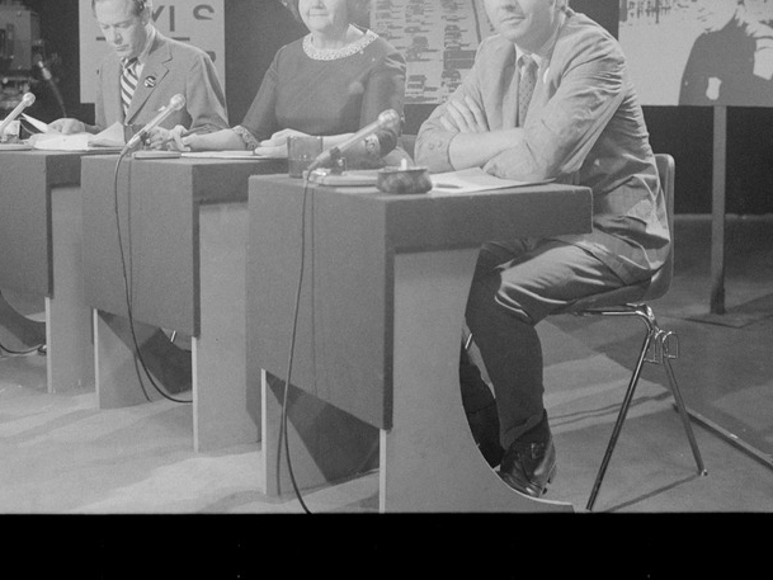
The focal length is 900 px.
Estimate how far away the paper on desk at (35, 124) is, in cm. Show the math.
Edge pixels: (21, 115), (50, 131)
Actual size parallel to the image plane ≈ 8.5 cm
Apparent size = √((50 - 21)² + (131 - 115)²) = 33 px
Distance from the camera = focal length · actual size / apparent size = 900 · 8.5 / 33 = 231.8 cm
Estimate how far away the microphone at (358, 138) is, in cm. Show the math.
Edge pixels: (310, 172), (399, 116)
Actual size parallel to the image plane ≈ 26.2 cm
Apparent size = √((399 - 310)² + (172 - 116)²) = 105 px
Distance from the camera = focal length · actual size / apparent size = 900 · 26.2 / 105 = 224.6 cm
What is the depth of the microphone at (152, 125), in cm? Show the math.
Edge pixels: (128, 149), (183, 96)
Actual size parallel to the image plane ≈ 20.2 cm
Apparent size = √((183 - 128)² + (149 - 96)²) = 76 px
Distance from the camera = focal length · actual size / apparent size = 900 · 20.2 / 76 = 239.2 cm
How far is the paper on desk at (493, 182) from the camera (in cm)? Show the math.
Edge pixels: (433, 189), (543, 180)
Actual size parallel to the image plane ≈ 26.2 cm
Apparent size = √((543 - 433)² + (189 - 180)²) = 110 px
Distance from the camera = focal length · actual size / apparent size = 900 · 26.2 / 110 = 214.4 cm
